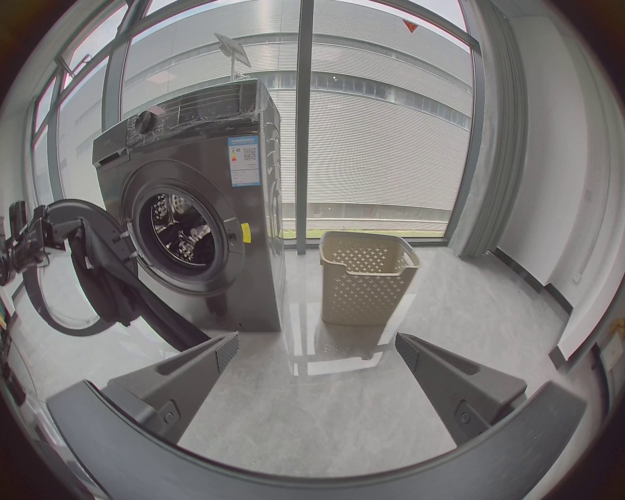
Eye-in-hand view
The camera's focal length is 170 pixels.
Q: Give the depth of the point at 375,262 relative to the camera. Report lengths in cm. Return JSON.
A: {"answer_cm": 79.6}
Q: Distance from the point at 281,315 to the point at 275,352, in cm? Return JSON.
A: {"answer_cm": 15.6}
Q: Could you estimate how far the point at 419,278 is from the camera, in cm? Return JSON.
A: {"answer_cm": 98.4}
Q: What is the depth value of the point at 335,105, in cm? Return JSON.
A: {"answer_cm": 81.9}
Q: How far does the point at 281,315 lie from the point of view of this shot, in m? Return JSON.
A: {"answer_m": 0.680}
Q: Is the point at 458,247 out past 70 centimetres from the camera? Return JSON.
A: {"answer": true}
